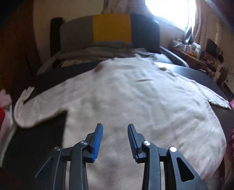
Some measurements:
Input: What depth would a depth sensor at the camera report for the dark table located at (48, 131), in cm? No need to be exact. Say it as you would aloud.
Output: Sixteen centimetres.
Input: how much further is the cream short-sleeved shirt located at (124, 99) than pixel (125, 139) from the cam
Answer in cm. No need to be exact. Say it as you would aloud.
Output: Seven centimetres.
Input: What's the straight distance from the cream short-sleeved shirt located at (124, 99) over to pixel (75, 34), in cm? No need to be exact. Say it as you would aloud.
Output: Ninety-three centimetres.
